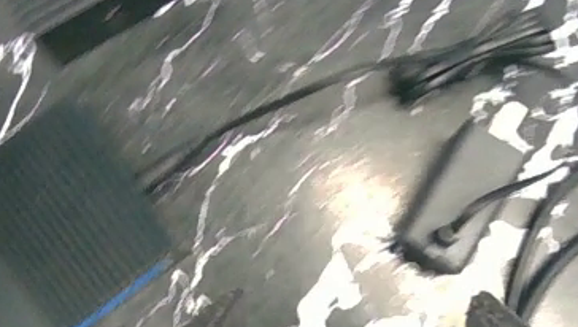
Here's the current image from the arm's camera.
So how far away from us is point (x=327, y=138) in this picture? Round it.
Answer: 11 inches
If you stretched a string from point (x=462, y=18) straight to point (x=554, y=269), how long would it be? Round it.
Answer: 4 inches
Estimate the distance that separates point (x=235, y=180) and point (x=199, y=57). Round it.
Answer: 2 inches
How much is the distance from point (x=508, y=32) to point (x=327, y=138)? Round it.
Answer: 3 inches
Guess how far point (x=199, y=57) is from the lens. Round it.
Answer: 11 inches
Say the depth of point (x=235, y=180). Round it.
Answer: 10 inches
